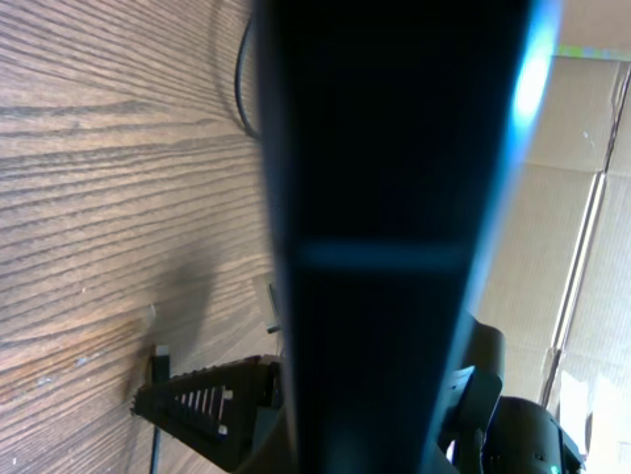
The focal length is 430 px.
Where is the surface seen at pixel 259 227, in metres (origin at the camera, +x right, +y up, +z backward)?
(-0.055, 0.010, -0.429)

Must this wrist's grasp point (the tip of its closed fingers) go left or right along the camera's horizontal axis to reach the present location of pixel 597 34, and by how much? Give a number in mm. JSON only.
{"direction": "right", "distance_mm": 485}

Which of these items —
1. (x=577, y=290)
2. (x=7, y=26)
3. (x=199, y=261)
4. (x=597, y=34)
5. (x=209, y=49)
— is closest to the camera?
(x=7, y=26)

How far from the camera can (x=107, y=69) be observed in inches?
8.98

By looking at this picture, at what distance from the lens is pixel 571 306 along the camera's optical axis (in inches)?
34.58

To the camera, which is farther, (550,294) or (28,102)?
(550,294)

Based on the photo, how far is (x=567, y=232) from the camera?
861 millimetres

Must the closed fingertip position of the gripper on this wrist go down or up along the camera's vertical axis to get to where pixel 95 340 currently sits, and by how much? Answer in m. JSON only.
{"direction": "down", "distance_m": 0.027}

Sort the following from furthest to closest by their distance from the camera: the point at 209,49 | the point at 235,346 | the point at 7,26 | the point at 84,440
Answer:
1. the point at 235,346
2. the point at 209,49
3. the point at 84,440
4. the point at 7,26

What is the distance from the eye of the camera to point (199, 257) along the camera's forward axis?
0.339 m

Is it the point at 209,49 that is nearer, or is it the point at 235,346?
the point at 209,49

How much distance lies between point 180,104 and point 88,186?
0.087 metres

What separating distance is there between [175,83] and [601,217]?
877 mm

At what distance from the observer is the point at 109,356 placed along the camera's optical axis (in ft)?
0.880

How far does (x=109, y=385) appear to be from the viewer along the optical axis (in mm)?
273

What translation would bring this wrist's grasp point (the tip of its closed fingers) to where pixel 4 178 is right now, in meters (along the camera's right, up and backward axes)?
(-0.138, 0.059, -0.095)

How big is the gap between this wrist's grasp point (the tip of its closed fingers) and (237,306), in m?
0.330

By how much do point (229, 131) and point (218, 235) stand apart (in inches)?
3.35

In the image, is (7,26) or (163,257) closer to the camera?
(7,26)

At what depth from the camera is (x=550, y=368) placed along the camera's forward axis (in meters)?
0.910

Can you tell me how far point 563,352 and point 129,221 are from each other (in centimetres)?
94.4

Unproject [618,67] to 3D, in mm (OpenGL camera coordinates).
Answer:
(589, 328, -793)

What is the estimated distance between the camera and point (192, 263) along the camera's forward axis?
33.4cm

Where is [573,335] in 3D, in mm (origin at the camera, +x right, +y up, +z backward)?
(555, -211, -885)

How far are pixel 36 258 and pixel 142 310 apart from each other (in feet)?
0.291

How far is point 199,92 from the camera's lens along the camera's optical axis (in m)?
0.302

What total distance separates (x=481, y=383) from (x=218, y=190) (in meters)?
0.237
